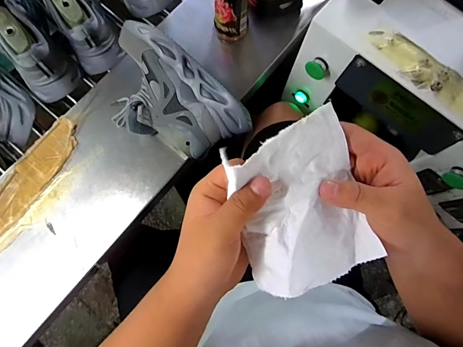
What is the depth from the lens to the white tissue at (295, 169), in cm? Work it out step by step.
Edge pixels: (279, 130), (333, 282)
Real size across the view ~ 12.8 cm
Size in pixels = sqrt((333 - 279)**2 + (282 - 130)**2) = 161 px
Focal length ~ 320 px
Distance from the camera = focal length * real size / size in pixels = 320 * 12.8 / 161 = 25.4 cm
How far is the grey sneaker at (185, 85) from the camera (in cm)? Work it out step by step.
Edge pixels: (124, 22), (245, 133)
Real size across the view ~ 29.0 cm
Size in pixels = sqrt((245 - 124)**2 + (133 - 22)**2) = 164 px
Distance from the camera = focal length * real size / size in pixels = 320 * 29.0 / 164 = 56.6 cm
